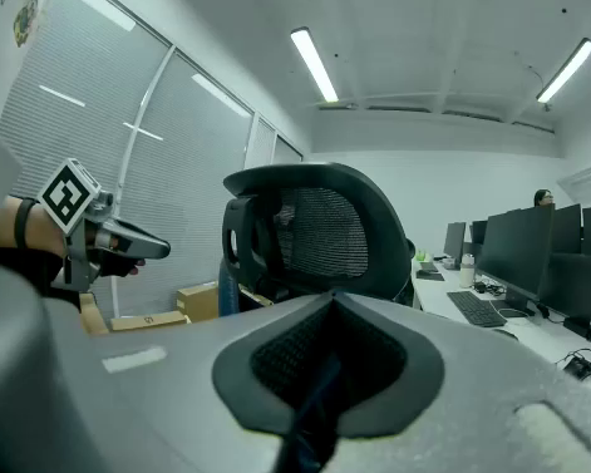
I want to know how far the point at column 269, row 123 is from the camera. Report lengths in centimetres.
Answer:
212.5cm.
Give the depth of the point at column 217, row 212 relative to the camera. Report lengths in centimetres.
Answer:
184.4cm.
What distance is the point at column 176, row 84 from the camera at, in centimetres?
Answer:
115.7cm.
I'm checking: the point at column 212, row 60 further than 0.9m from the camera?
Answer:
Yes.
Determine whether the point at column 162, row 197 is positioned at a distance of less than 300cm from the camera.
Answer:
Yes.
